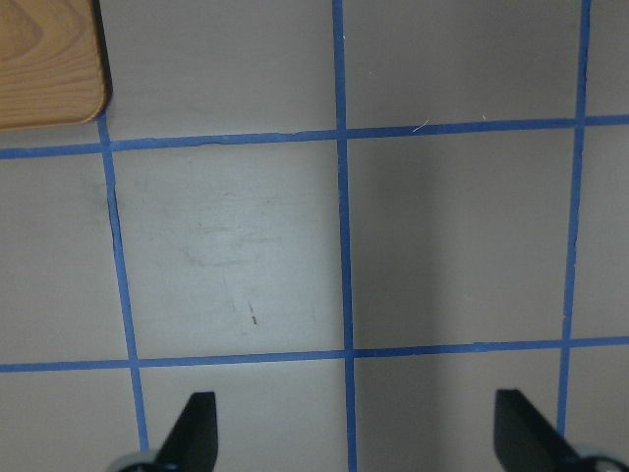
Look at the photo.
Between point (278, 399) and point (412, 40), the one that comes first in depth is point (412, 40).
In this photo, of point (428, 447) and point (542, 40), the one closer to the camera is point (542, 40).
The range from the camera to point (603, 439) is 526 mm.
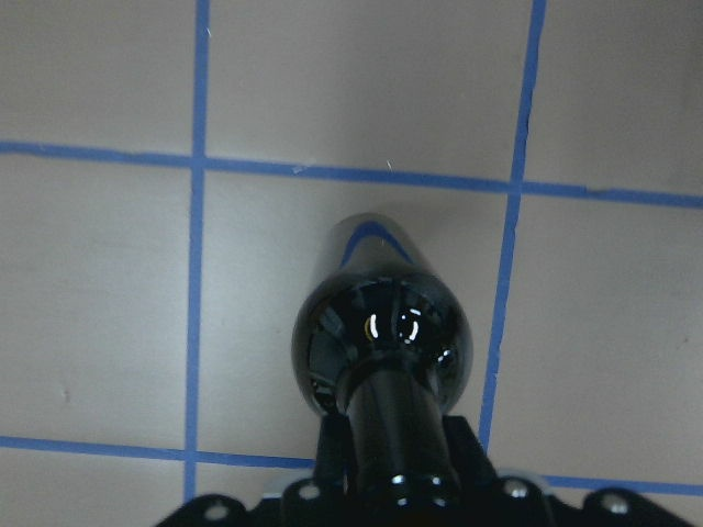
Between point (567, 55) and point (350, 314), the one that comes first in depth is point (350, 314).
The range from the camera to point (680, 101) is 378 mm.
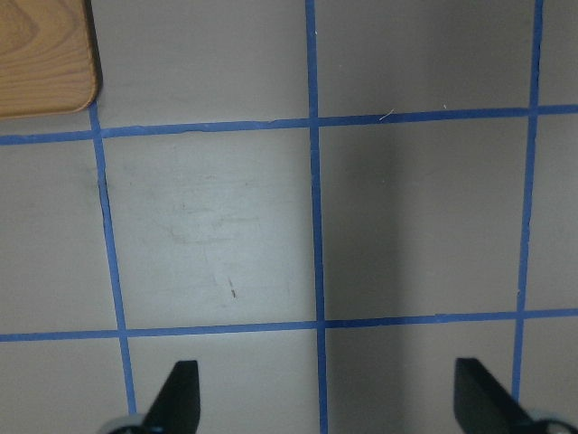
Between point (61, 117) and point (280, 412), the one that comes first in depth is point (61, 117).
The range from the camera to point (142, 356) is 514 mm.
